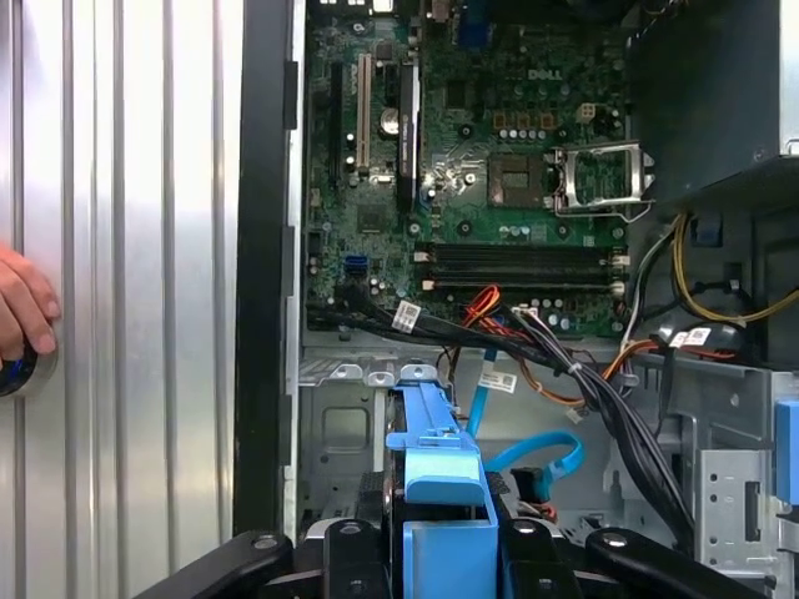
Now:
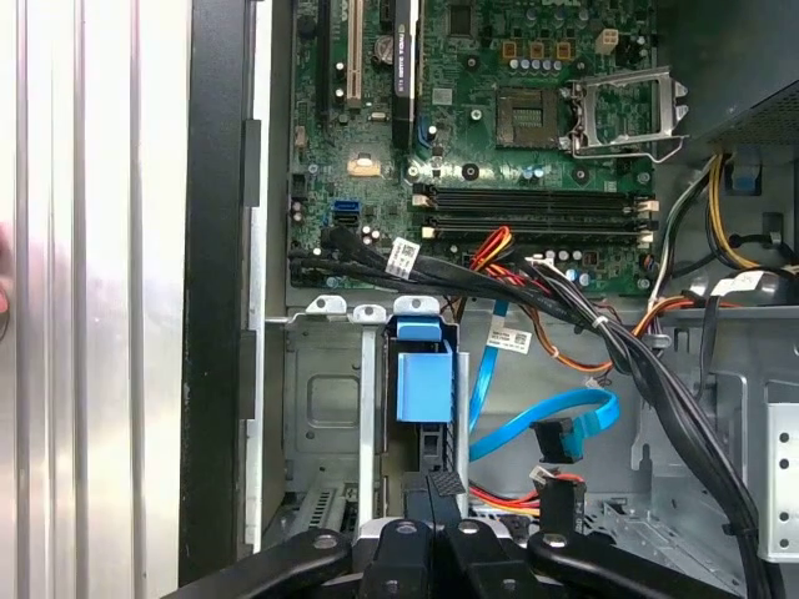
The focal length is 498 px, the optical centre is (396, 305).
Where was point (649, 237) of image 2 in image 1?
[621, 289]
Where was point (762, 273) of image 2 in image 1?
[709, 331]
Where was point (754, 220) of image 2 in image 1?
[716, 268]
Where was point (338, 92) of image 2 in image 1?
[349, 160]
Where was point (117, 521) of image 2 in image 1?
[155, 535]
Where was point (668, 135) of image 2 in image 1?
[637, 200]
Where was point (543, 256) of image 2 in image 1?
[529, 305]
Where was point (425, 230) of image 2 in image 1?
[425, 283]
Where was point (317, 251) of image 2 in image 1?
[331, 300]
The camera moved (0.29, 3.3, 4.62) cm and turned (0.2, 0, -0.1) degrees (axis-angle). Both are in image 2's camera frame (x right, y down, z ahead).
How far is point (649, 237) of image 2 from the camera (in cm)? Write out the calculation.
Same point in image 1: (621, 289)
Lens distortion: small
With the camera's turn undone = (621, 289) rotated by (-0.2, 0, 0.1) degrees = (621, 291)
Shift in y = 291 - 237 = 54 px
Pixels from centre = 291 - 305 = -14 px
Depth = (focal length * move down - pixels from centre * move ahead) / shift = (498 * 3.3 - (-14) * 4.62) / 54 = (1643.4 - (-64.68)) / 54 = 1708.08 / 54 = 31.6 cm
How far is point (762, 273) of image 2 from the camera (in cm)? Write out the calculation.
Same point in image 1: (709, 331)
Lens distortion: small
With the camera's turn undone = (709, 331) rotated by (-0.2, 0, 0.1) degrees = (709, 333)
Shift in y = 333 - 273 = 60 px
Pixels from centre = 333 - 305 = 28 px
Depth = (focal length * move down - pixels from centre * move ahead) / shift = (498 * 3.3 - 28 * 4.62) / 60 = (1643.4 - 129.36) / 60 = 1514.04 / 60 = 25.2 cm
